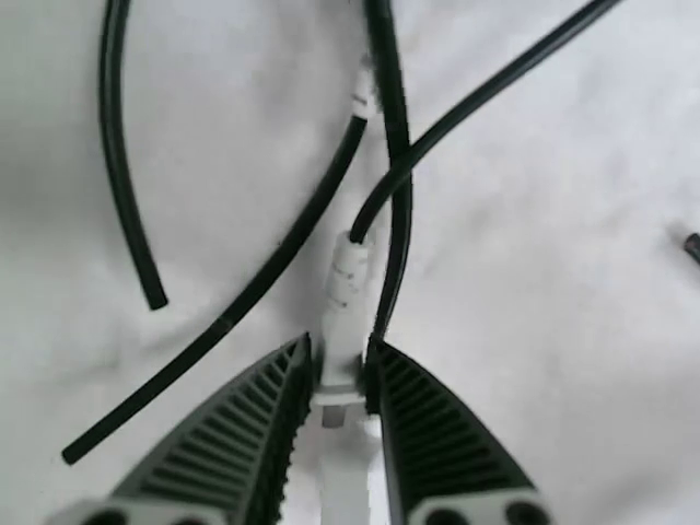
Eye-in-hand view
Report the depth value at the white counter at [547, 329]. Roughly is fine.
Answer: Roughly 122 mm from the viewpoint.
Compared with point [201, 498], is point [349, 220] closer to the camera?
Answer: nope
How far do you reckon the white connector at [340, 385] is from the white counter at [547, 329]? Roughly is fine.
Answer: Just about 53 mm.
Which one's nearer, point [330, 77] or the white connector at [340, 385]?
Answer: That's point [330, 77].
For this image, determine the depth of point [55, 53]. Roughly is fine.
Answer: Around 93 mm.
